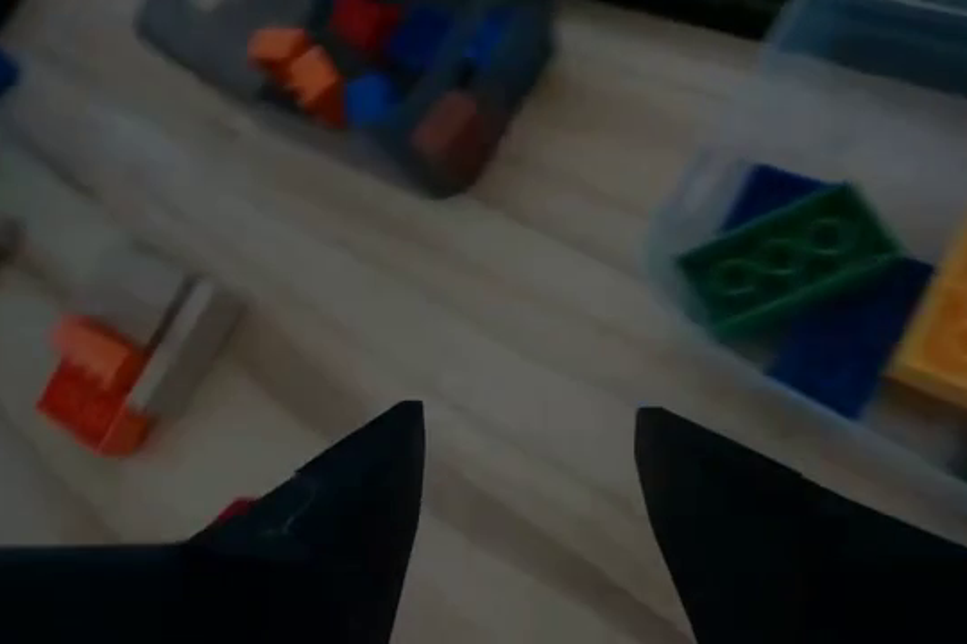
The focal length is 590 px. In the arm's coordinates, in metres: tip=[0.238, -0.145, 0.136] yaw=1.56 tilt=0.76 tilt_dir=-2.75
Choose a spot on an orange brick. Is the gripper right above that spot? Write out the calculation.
Orange brick: at (92, 347)
Spot straight below the gripper: (630, 476)
Error right in the image ≈ -0.279 m
Error up in the image ≈ 0.071 m
Image right, in the arm's axes = (cos(yaw), sin(yaw)) = (cos(1.56), sin(1.56)) = (0.011, 1.000)
Image up, in the arm's axes = (-sin(yaw), cos(yaw)) = (-1.000, 0.011)
Move = error right * image right + error up * image up = -0.279 * (0.011, 1.000) + 0.071 * (-1.000, 0.011) = (-0.074, -0.278) m
Goal = tip + move = (0.238, -0.145) + (-0.074, -0.278) = (0.164, -0.423) m
Length of the move = sqrt((-0.074)^2 + (-0.278)^2) = 0.288 m
Lined up (within 0.02 m)? 0.288 >= 0.02, so no
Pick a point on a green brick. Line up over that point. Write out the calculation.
Green brick: at (817, 247)
Spot straight below the gripper: (630, 476)
Error right in the image ≈ 0.072 m
Error up in the image ≈ 0.069 m
Image right, in the arm's axes = (cos(yaw), sin(yaw)) = (cos(1.56), sin(1.56)) = (0.011, 1.000)
Image up, in the arm's axes = (-sin(yaw), cos(yaw)) = (-1.000, 0.011)
Move = error right * image right + error up * image up = 0.072 * (0.011, 1.000) + 0.069 * (-1.000, 0.011) = (-0.068, 0.073) m
Goal = tip + move = (0.238, -0.145) + (-0.068, 0.073) = (0.170, -0.072) m
Length of the move = sqrt((-0.068)^2 + 0.073^2) = 0.100 m
Already lined up (within 0.02 m)? 0.100 >= 0.02, so no
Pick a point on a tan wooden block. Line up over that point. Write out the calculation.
Tan wooden block: at (196, 337)
Spot straight below the gripper: (630, 476)
Error right in the image ≈ -0.220 m
Error up in the image ≈ 0.076 m
Image right, in the arm's axes = (cos(yaw), sin(yaw)) = (cos(1.56), sin(1.56)) = (0.011, 1.000)
Image up, in the arm's axes = (-sin(yaw), cos(yaw)) = (-1.000, 0.011)
Move = error right * image right + error up * image up = -0.220 * (0.011, 1.000) + 0.076 * (-1.000, 0.011) = (-0.078, -0.219) m
Goal = tip + move = (0.238, -0.145) + (-0.078, -0.219) = (0.160, -0.364) m
Length of the move = sqrt((-0.078)^2 + (-0.219)^2) = 0.232 m
Already lined up (within 0.02 m)? 0.232 >= 0.02, so no
